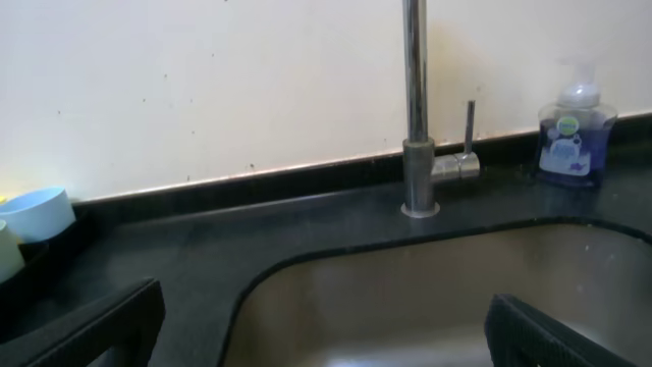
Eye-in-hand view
Prompt: Left of the end effector or right of it, where's the faucet?
Response: Right

Prompt: gripper pushed 7 inches where it points... still short of the faucet? Return a boolean.
Response: True

